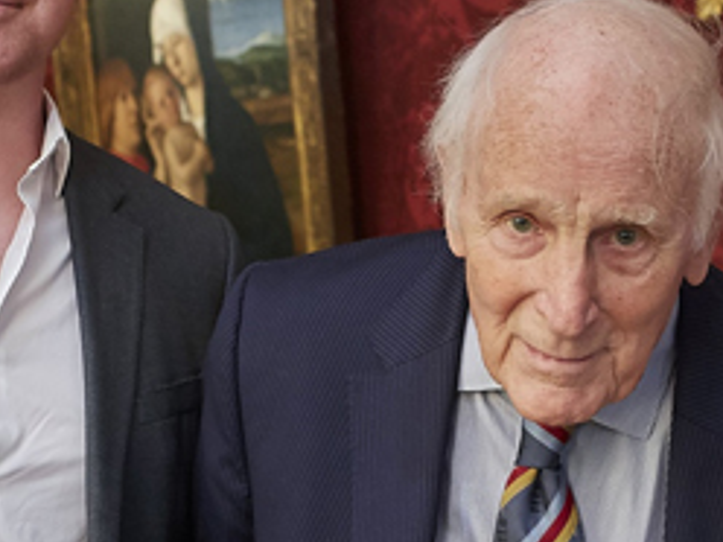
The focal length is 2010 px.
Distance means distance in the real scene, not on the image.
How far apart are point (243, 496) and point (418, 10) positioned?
283cm

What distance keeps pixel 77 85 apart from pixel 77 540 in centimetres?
343

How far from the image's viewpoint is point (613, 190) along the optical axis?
1.81m

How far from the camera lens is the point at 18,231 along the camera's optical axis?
211cm

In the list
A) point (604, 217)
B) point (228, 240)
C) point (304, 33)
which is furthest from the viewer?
point (304, 33)

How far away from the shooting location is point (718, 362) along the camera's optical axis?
2007 millimetres

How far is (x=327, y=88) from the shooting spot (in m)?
4.80

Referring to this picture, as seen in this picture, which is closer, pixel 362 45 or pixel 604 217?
pixel 604 217

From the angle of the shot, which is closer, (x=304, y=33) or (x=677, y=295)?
(x=677, y=295)

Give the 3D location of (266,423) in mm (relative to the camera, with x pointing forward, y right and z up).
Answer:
(2083, -97, -158)

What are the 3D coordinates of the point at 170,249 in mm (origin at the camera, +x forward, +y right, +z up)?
(2263, -209, 23)

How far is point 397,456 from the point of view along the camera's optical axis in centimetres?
197

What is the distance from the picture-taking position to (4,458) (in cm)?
204

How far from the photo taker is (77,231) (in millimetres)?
2153

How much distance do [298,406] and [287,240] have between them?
9.23 ft

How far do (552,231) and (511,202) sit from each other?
0.05 meters

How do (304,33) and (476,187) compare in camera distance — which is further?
(304,33)

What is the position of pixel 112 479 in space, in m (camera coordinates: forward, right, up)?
(2.06, -0.25, -0.21)

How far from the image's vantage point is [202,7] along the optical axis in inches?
197

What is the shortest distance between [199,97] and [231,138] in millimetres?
142

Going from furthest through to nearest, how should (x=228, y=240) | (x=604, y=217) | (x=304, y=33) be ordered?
(x=304, y=33)
(x=228, y=240)
(x=604, y=217)

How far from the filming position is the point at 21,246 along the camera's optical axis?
6.88ft

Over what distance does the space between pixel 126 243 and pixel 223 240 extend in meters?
0.17
